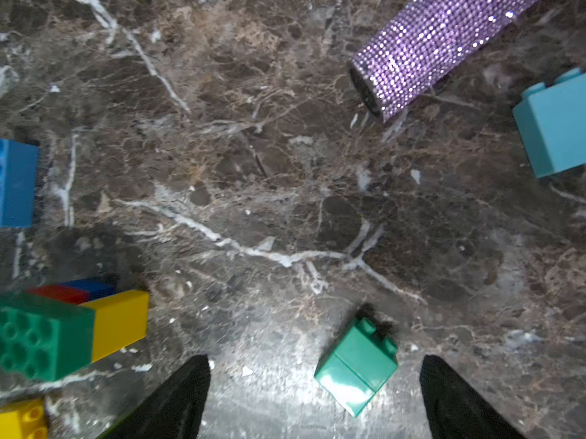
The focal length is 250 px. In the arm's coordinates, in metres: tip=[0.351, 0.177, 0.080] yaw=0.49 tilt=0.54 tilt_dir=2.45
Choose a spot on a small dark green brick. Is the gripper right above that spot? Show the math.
Small dark green brick: pixel (356, 365)
Where the gripper would land: (336, 313)
Gap right in the image ≈ 0.013 m
Gap up in the image ≈ -0.023 m
Image right, in the arm's axes = (cos(yaw), sin(yaw)) = (cos(0.49), sin(0.49)) = (0.882, 0.471)
Image up, in the arm's axes = (-sin(yaw), cos(yaw)) = (-0.471, 0.882)
Move = gap right · image right + gap up · image up = 0.013 · (0.882, 0.471) + (-0.023) · (-0.471, 0.882) = (0.022, -0.014) m
Target = tip + move = (0.351, 0.177) + (0.022, -0.014) = (0.373, 0.163) m
Distance to move = √(0.022² + (-0.014)²) = 0.026 m
Lined up (within 0.02 m)? 0.026 ≥ 0.02, so no
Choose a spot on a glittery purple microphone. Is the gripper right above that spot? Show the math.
Glittery purple microphone: pixel (432, 48)
Where the gripper would land: (336, 313)
Gap right in the image ≈ 0.050 m
Gap up in the image ≈ 0.130 m
Image right, in the arm's axes = (cos(yaw), sin(yaw)) = (cos(0.49), sin(0.49)) = (0.882, 0.471)
Image up, in the arm's axes = (-sin(yaw), cos(yaw)) = (-0.471, 0.882)
Move = gap right · image right + gap up · image up = 0.050 · (0.882, 0.471) + 0.130 · (-0.471, 0.882) = (-0.017, 0.138) m
Target = tip + move = (0.351, 0.177) + (-0.017, 0.138) = (0.334, 0.315) m
Distance to move = √((-0.017)² + 0.138²) = 0.139 m
Lined up (within 0.02 m)? 0.139 ≥ 0.02, so no
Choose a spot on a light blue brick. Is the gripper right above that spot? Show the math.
Light blue brick: pixel (570, 121)
Where the gripper would land: (336, 313)
Gap right in the image ≈ 0.118 m
Gap up in the image ≈ 0.100 m
Image right, in the arm's axes = (cos(yaw), sin(yaw)) = (cos(0.49), sin(0.49)) = (0.882, 0.471)
Image up, in the arm's axes = (-sin(yaw), cos(yaw)) = (-0.471, 0.882)
Move = gap right · image right + gap up · image up = 0.118 · (0.882, 0.471) + 0.100 · (-0.471, 0.882) = (0.057, 0.144) m
Target = tip + move = (0.351, 0.177) + (0.057, 0.144) = (0.408, 0.321) m
Distance to move = √(0.057² + 0.144²) = 0.155 m
Lined up (within 0.02 m)? 0.155 ≥ 0.02, so no
